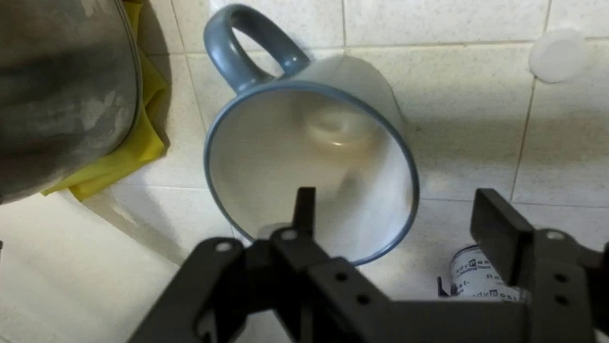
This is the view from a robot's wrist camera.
Operator: Of pixel (448, 251) and pixel (255, 287), which sits deeper in the scene? Answer in a sentence.
Robot: Pixel (448, 251) sits farther back.
Operator: Which has the larger depth value, pixel (468, 302) or pixel (200, 54)? Answer in a sentence.
Robot: Pixel (200, 54) is the more distant one.
Operator: Please report the distance between the lens and pixel (337, 28). Tell me briefly.
Robot: 23.3 cm.
Operator: Estimate the distance that separates pixel (448, 251) and pixel (321, 132). Tell me briefly.
Robot: Just about 13.6 cm.
Operator: I need to know: is pixel (321, 132) nearer the camera than pixel (547, 65) is? True or false?
Robot: false
Operator: How far is pixel (255, 287) from pixel (468, 302)? Tell me briefly.
Robot: Straight line: 5.8 cm.
